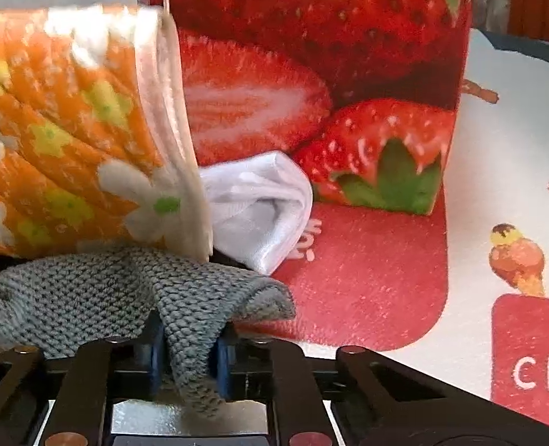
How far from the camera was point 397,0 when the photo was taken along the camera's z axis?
14.3 cm

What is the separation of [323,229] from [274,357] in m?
0.14

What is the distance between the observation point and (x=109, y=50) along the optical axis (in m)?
0.11

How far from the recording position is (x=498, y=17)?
0.48m

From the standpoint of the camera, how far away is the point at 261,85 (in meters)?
0.19

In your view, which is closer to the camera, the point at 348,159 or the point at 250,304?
the point at 250,304

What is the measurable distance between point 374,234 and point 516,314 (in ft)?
0.30

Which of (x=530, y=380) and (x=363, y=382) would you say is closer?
(x=363, y=382)

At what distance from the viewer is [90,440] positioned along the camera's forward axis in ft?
0.17

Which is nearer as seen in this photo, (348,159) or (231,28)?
(231,28)

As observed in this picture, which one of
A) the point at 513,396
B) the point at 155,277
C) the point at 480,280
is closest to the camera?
the point at 155,277

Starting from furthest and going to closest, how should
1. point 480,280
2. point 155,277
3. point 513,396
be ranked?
1. point 480,280
2. point 513,396
3. point 155,277

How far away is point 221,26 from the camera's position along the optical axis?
0.553 feet

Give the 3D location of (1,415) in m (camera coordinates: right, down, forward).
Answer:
(-0.044, 0.033, 0.053)

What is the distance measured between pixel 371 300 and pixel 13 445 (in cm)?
17.1

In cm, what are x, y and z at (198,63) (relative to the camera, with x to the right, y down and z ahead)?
(-3.4, -7.6, 18.5)

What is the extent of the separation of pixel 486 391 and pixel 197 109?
196 mm

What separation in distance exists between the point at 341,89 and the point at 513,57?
1.022 feet

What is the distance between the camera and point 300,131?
204mm

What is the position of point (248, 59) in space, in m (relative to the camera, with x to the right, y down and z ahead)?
(-0.010, -0.075, 0.179)

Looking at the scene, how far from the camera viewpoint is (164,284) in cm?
12.1

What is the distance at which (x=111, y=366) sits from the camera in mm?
81

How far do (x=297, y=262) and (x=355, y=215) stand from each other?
4.6 centimetres
